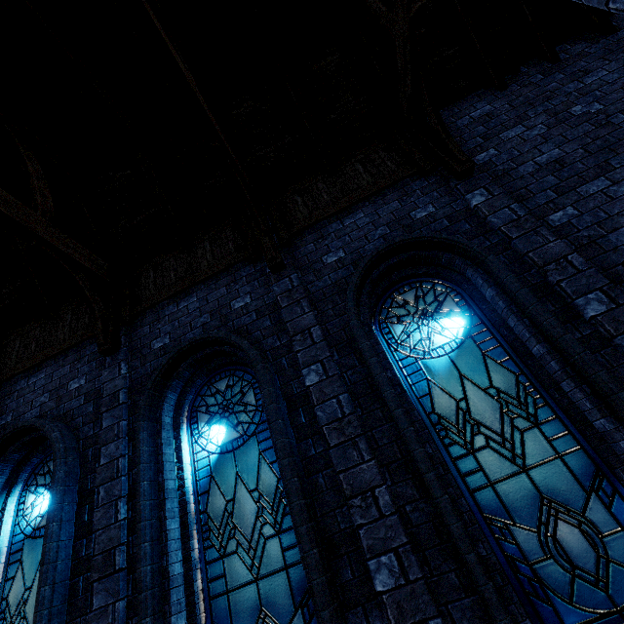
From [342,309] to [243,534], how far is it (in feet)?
9.57

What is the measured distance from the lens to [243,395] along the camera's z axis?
4.45 metres

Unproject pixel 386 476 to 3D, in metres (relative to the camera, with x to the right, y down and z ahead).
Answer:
(0.74, 1.63, 3.09)

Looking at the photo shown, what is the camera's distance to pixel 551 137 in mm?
4453

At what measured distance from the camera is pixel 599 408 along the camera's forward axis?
110 inches

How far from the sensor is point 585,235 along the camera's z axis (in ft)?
11.9

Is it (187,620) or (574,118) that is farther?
(574,118)

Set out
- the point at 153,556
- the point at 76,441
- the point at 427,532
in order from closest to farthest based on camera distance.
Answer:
the point at 427,532, the point at 153,556, the point at 76,441

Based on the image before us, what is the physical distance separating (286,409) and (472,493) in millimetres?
2121

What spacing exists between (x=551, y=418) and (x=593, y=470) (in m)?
0.51

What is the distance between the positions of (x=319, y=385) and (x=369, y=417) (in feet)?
2.19

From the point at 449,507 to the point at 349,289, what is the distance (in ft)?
8.00

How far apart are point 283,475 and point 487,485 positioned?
6.83 ft

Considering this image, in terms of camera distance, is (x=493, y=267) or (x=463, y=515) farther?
(x=493, y=267)

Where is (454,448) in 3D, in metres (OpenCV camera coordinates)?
(1.54, 1.48, 3.36)

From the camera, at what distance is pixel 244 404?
4.38 meters

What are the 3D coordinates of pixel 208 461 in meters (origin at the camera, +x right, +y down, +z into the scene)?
(-1.38, 1.98, 4.14)

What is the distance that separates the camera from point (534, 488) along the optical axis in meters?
3.01

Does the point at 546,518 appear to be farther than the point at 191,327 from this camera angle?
No

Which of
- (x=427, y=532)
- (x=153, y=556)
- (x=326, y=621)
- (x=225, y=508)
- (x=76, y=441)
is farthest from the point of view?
(x=76, y=441)

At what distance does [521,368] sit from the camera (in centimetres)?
354

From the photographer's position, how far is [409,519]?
2.87m

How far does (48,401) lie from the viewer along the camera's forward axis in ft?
16.5
